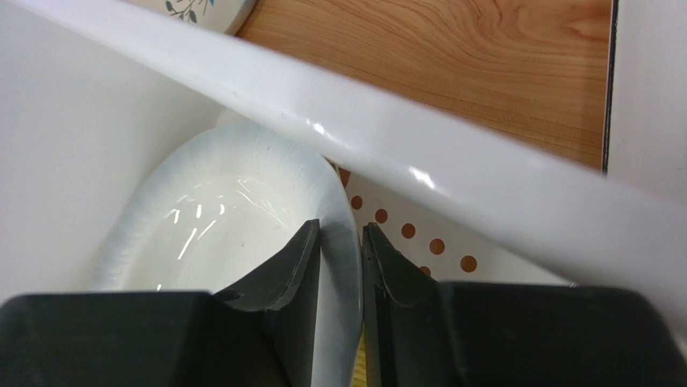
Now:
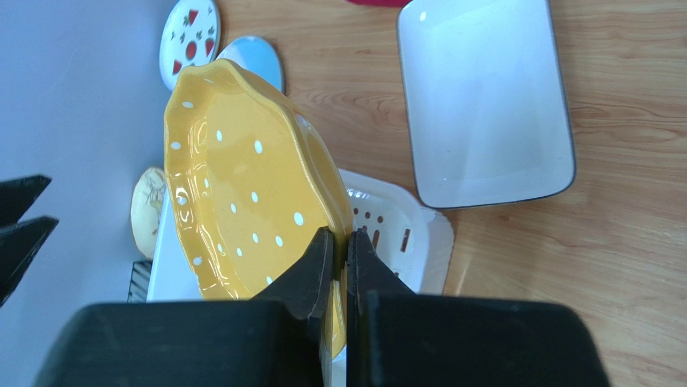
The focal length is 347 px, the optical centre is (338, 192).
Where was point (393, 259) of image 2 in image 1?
hidden
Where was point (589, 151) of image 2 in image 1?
out of view
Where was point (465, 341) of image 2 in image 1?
on the gripper
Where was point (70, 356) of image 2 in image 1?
on the gripper
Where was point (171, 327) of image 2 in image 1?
on the gripper
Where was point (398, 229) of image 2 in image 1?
hidden
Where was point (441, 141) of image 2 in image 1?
out of view
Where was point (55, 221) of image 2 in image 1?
out of view
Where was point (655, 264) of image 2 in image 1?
out of view
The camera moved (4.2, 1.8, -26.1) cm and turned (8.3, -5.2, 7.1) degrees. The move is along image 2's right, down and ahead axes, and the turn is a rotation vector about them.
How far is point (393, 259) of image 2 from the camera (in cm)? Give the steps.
Match in image 1: hidden, so can't triangulate
Estimated depth ≈ 41.5 cm
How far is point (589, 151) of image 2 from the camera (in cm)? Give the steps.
Match in image 1: out of view, so can't triangulate
Estimated depth ≈ 33.0 cm
